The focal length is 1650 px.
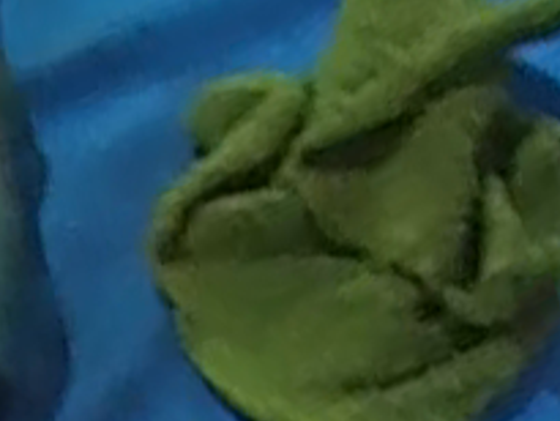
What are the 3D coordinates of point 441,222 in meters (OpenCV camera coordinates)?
(0.034, 0.003, 0.357)

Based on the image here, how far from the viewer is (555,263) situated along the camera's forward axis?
1.112ft

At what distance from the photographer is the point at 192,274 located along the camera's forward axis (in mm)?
360

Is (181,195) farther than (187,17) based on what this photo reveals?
No

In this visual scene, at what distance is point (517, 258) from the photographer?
346mm

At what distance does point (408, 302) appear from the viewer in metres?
0.348

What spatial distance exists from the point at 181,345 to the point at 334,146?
0.058m

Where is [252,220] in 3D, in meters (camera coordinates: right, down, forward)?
(-0.006, 0.002, 0.365)

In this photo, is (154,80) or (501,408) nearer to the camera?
(501,408)

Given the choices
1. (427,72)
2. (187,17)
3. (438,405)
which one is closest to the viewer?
(438,405)

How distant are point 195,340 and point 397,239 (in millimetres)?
48

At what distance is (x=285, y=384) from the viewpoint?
13.48 inches

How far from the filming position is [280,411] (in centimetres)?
33.9

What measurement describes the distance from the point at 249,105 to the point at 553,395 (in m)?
0.095

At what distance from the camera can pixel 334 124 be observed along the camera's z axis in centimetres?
37.5

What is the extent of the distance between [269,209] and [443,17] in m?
0.064

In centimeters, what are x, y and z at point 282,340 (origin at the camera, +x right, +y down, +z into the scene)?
(0.1, 2.7, 35.1)

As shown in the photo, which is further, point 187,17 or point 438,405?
point 187,17

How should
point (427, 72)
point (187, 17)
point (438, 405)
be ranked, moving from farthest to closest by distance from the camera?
point (187, 17) → point (427, 72) → point (438, 405)

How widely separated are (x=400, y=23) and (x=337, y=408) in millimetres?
98

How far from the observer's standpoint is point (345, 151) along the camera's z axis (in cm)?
37.2

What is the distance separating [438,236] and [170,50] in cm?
9.6

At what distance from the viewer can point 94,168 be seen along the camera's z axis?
385mm
